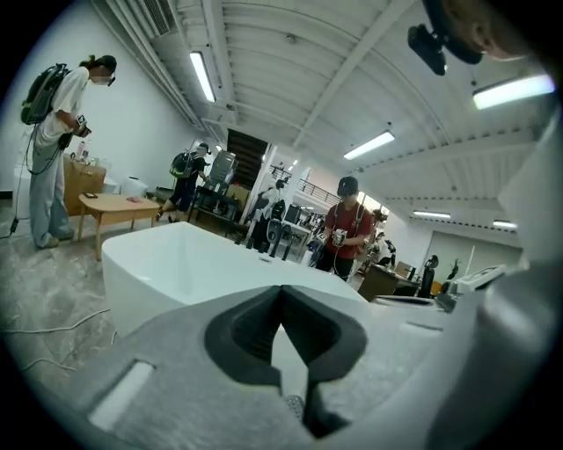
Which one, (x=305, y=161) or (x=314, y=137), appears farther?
(x=305, y=161)

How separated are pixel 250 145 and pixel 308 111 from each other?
76.06 inches

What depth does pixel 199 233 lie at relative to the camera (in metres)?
0.875

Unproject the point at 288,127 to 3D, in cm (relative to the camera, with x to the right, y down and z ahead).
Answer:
(15.9, -212.7, 255.7)

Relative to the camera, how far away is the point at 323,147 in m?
2.801

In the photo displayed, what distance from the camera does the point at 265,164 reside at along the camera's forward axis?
131.48 inches

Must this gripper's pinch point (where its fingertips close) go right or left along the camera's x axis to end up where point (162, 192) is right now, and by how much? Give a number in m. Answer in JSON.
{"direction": "left", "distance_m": 2.910}

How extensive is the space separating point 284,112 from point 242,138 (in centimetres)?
149.6

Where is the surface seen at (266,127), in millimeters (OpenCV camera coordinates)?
(-330, -2312, 2740)

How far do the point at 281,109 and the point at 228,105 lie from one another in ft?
3.260

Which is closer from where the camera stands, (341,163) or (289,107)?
(289,107)

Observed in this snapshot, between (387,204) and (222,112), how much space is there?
5.390 metres

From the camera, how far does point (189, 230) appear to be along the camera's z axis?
82.9 cm

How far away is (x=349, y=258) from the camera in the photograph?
117.5cm

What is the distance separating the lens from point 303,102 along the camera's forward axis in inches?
68.22

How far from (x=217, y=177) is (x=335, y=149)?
2843mm

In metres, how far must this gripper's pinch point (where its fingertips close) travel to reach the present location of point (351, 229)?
1.228

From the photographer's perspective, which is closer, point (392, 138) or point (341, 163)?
point (392, 138)

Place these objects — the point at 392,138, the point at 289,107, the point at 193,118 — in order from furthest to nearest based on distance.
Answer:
the point at 193,118 → the point at 289,107 → the point at 392,138

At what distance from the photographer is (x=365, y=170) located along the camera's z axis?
284.8 cm

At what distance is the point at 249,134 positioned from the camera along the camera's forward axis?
2.829 meters

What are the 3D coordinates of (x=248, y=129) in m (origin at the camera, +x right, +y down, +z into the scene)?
(-0.757, -2.215, 2.684)

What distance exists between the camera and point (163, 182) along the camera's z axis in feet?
8.478

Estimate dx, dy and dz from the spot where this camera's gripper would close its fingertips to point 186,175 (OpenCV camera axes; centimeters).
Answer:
(-147.8, -81.1, 163.1)

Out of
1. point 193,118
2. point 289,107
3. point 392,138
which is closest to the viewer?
point 392,138

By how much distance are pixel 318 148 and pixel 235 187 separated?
220.9cm

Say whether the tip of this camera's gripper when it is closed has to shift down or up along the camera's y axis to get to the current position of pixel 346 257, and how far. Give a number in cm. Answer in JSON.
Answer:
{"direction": "down", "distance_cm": 26.3}
